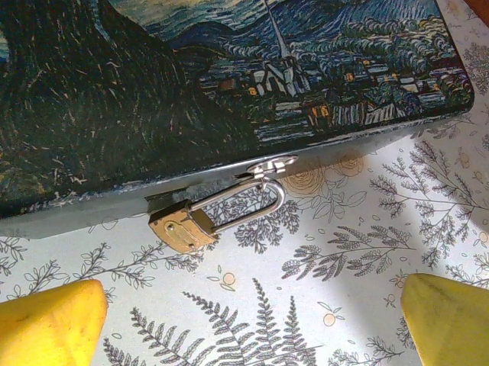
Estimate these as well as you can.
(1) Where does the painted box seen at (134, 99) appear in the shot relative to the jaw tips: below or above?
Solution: above
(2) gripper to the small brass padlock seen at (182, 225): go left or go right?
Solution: left
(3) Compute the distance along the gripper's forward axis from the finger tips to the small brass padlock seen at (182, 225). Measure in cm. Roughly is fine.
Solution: 6 centimeters
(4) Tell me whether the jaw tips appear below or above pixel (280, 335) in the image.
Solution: above
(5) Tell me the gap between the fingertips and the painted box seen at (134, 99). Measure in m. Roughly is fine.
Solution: 0.08 meters
